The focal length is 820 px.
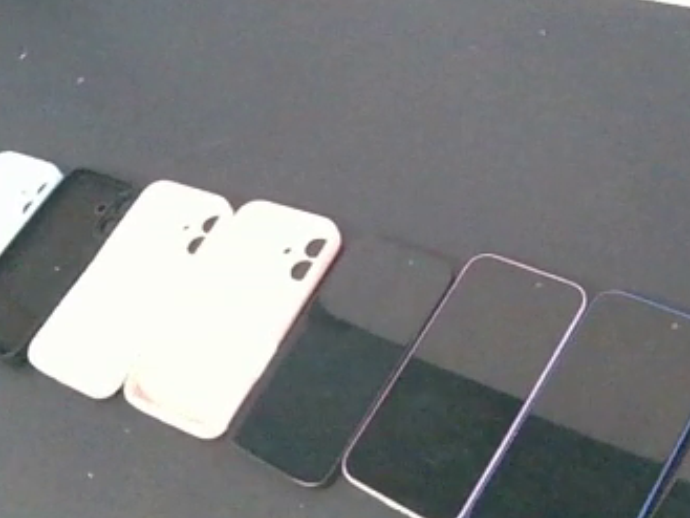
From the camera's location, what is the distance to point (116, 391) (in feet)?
1.60

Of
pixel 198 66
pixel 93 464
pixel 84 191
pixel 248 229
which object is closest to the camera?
pixel 93 464

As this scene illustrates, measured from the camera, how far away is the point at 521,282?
0.44m

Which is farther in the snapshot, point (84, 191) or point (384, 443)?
point (84, 191)

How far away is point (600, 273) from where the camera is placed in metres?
0.44

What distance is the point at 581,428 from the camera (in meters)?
0.39

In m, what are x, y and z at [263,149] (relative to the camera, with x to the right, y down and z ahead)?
(-0.055, -0.073, 0.574)

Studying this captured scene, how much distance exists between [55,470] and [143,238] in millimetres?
163

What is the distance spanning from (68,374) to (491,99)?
0.32 m

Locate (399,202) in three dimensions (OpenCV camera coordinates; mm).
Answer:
(33, -33, 508)

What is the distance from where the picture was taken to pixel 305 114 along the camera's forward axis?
1.904 ft

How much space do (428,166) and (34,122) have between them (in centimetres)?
34.1

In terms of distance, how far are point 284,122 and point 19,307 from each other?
21.8 centimetres

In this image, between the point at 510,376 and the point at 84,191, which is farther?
the point at 84,191

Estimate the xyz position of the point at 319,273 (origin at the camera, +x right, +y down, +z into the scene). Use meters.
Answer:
(-0.015, 0.010, 0.489)

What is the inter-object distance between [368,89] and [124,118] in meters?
0.19

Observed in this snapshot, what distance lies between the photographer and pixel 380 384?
1.421ft

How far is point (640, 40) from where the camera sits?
52.4 centimetres

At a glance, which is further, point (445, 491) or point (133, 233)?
point (133, 233)

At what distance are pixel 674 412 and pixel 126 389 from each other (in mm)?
303

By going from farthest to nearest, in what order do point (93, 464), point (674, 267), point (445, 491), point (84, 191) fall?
point (84, 191) > point (93, 464) > point (674, 267) > point (445, 491)

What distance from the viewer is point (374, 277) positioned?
475 millimetres

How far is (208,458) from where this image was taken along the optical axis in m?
0.45
